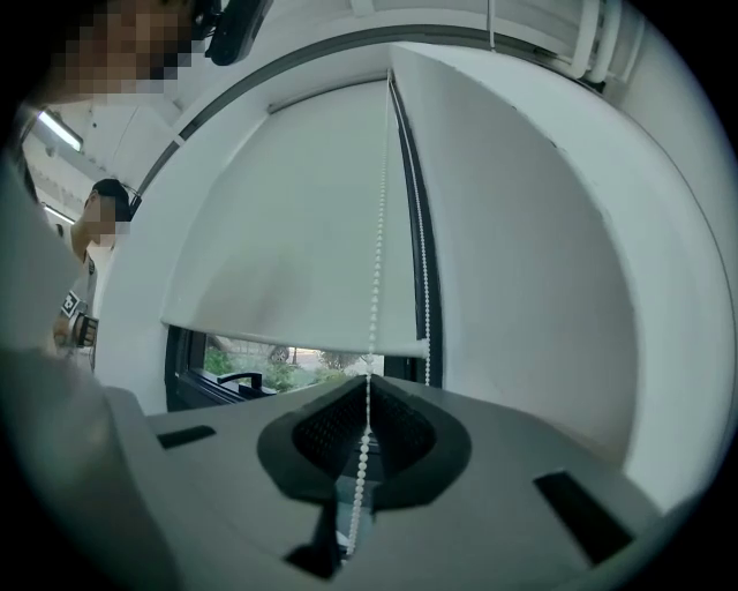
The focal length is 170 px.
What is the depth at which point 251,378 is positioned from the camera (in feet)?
1.13

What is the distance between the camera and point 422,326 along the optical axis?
0.23 m

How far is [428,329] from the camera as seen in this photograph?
0.23 m

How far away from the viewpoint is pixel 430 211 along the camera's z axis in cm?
29.0

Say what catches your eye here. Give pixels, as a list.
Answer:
- bead chain [376,266]
